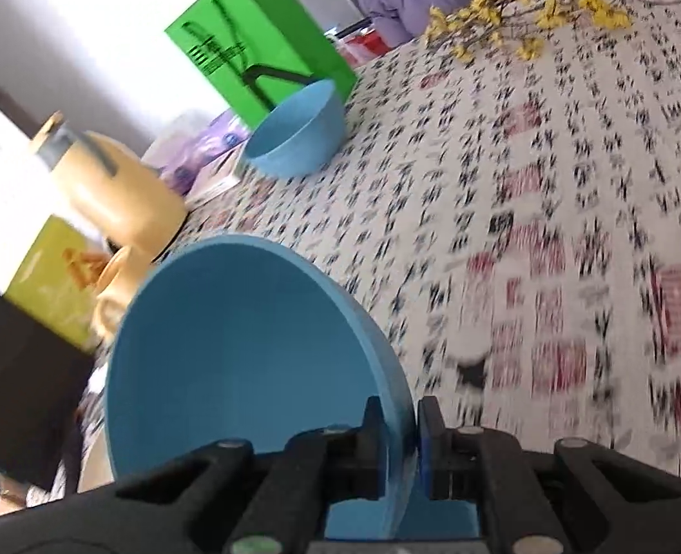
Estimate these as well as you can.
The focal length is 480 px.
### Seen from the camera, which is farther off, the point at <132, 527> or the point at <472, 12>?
The point at <472, 12> is further away.

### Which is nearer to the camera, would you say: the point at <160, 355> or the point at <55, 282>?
The point at <160, 355> is closest.

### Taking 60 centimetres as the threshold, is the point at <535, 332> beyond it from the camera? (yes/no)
no

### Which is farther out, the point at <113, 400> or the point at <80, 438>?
The point at <80, 438> is further.

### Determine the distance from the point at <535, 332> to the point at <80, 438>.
Roughly 64.0 centimetres.

